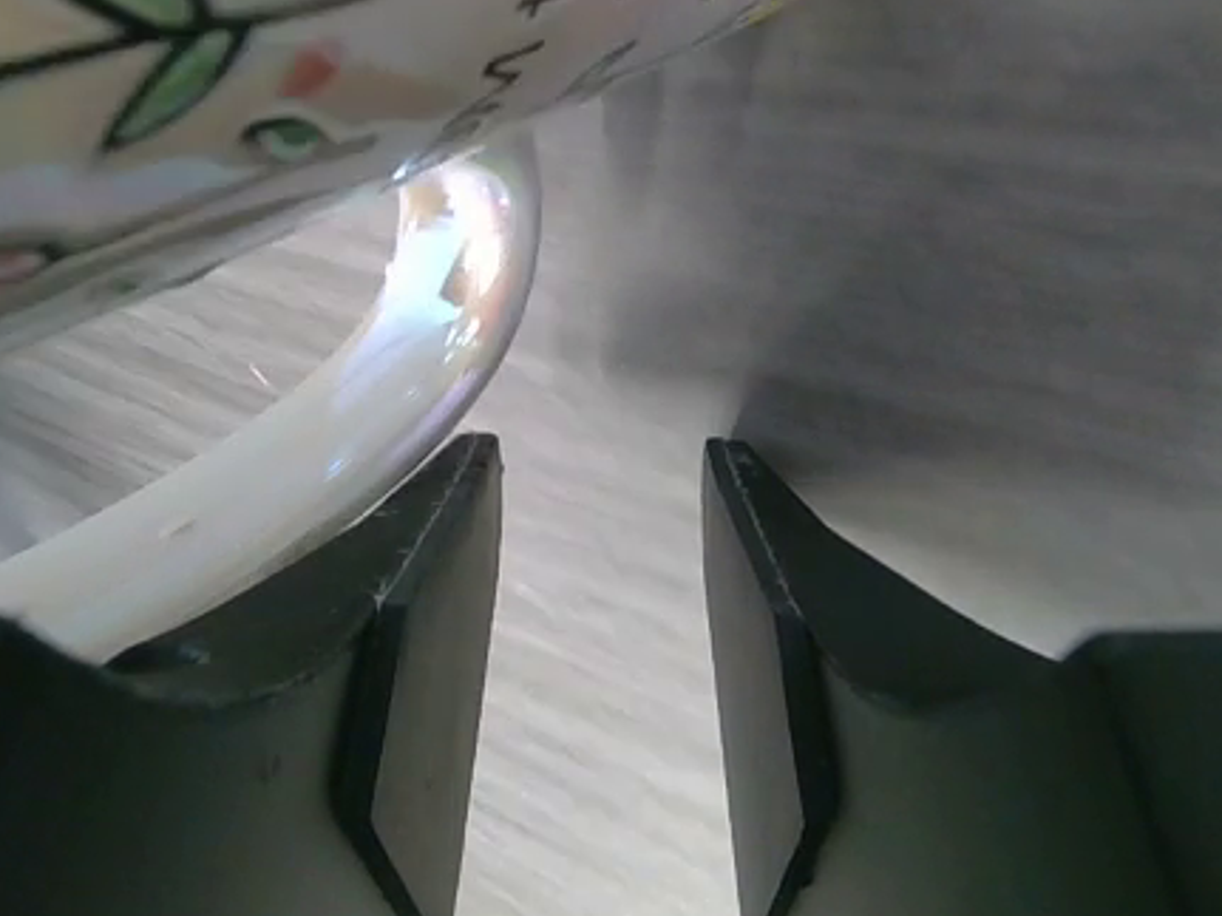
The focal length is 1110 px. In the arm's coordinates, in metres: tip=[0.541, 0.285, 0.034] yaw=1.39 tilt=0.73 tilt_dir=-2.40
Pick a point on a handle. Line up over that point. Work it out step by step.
Handle: at (344, 463)
Spot straight below the gripper: (646, 418)
Gap right in the picture: about -0.006 m
Gap up in the picture: about 0.016 m (measured in the arm's xy plane; from this camera angle, the point appears below the landing spot)
Picture right, in the arm's axes = (cos(yaw), sin(yaw)) = (cos(1.39), sin(1.39)) = (0.180, 0.984)
Picture up, in the arm's axes = (-sin(yaw), cos(yaw)) = (-0.984, 0.180)
Move = gap right * picture right + gap up * picture up = -0.006 * (0.180, 0.984) + 0.016 * (-0.984, 0.180) = (-0.017, -0.003) m
Target = tip + move = (0.541, 0.285) + (-0.017, -0.003) = (0.524, 0.282) m
Distance to move = sqrt((-0.017)^2 + (-0.003)^2) = 0.017 m
Lined up already (within 0.02 m)? 0.017 < 0.02, so yes
